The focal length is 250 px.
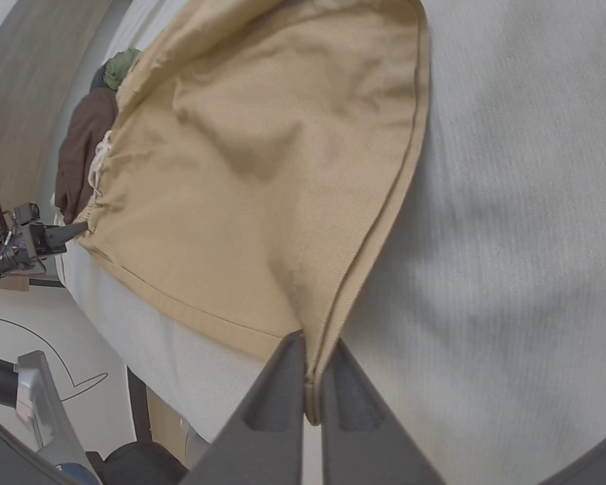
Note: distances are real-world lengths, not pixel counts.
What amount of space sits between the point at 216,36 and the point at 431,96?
197 mm

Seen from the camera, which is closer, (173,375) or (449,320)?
(449,320)

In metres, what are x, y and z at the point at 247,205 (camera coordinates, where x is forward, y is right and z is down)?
(0.162, -0.037, -0.024)

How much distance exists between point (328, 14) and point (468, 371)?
0.232 m

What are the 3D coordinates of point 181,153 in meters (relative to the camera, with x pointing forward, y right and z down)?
(0.206, -0.111, -0.078)

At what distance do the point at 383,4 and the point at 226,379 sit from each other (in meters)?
0.286

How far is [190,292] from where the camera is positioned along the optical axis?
0.184 meters

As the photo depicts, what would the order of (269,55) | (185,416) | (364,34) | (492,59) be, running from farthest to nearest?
(185,416), (269,55), (364,34), (492,59)

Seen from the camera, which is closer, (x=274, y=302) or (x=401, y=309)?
(x=401, y=309)

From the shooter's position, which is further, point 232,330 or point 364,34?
point 232,330

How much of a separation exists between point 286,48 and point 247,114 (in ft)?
0.193

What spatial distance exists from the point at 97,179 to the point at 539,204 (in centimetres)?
49.2

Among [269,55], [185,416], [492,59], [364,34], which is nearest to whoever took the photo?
[492,59]

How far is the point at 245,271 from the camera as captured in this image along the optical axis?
16.1cm

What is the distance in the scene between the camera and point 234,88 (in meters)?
0.174

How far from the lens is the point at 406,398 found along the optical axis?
11.4 centimetres

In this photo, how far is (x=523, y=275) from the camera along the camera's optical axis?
0.087 meters

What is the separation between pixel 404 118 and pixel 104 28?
1.351 meters

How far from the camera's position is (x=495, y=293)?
94 mm

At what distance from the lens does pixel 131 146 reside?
26.5 cm

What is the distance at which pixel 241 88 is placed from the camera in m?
0.169

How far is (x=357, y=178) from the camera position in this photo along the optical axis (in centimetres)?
11.2

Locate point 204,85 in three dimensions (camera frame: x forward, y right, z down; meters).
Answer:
(0.195, -0.093, -0.142)
